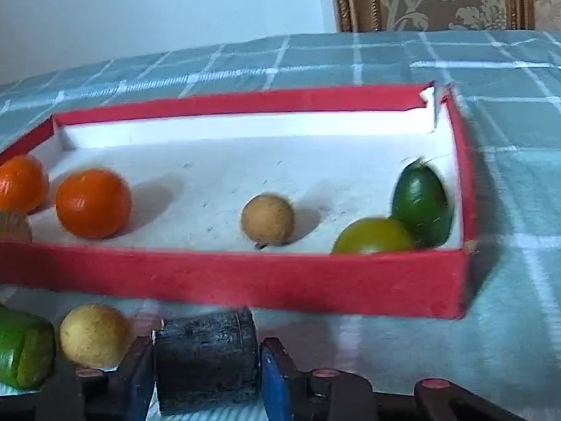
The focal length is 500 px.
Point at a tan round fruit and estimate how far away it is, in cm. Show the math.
Position in the image: (267, 219)
Opposite edges: (239, 224), (295, 216)
Apparent size = √((295 - 239)² + (224 - 216)²) = 57 px
True size ≈ 2.8 cm
Distance = focal length · true size / apparent size = 500 · 2.8 / 57 = 24.6 cm
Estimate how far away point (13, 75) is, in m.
0.975
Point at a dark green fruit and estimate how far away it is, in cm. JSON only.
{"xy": [419, 202], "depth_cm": 21.2}
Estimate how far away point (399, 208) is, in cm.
21.9
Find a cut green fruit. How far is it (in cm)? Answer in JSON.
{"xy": [8, 346], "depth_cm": 18.4}
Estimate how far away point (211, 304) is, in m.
0.221
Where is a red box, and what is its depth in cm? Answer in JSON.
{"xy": [197, 282], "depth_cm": 21.3}
